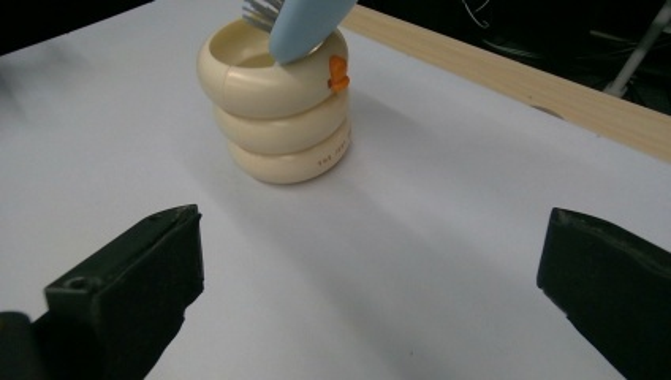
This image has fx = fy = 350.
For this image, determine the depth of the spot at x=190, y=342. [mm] Approximately 203 mm.
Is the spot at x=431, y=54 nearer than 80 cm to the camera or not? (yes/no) Yes.
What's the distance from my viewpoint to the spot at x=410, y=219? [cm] Approximately 24.6 cm.
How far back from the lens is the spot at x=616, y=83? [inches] Approximately 51.2 in.
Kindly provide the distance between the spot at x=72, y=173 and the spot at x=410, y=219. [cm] Approximately 29.6 cm.
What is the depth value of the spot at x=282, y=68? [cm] Approximately 20.3 cm.
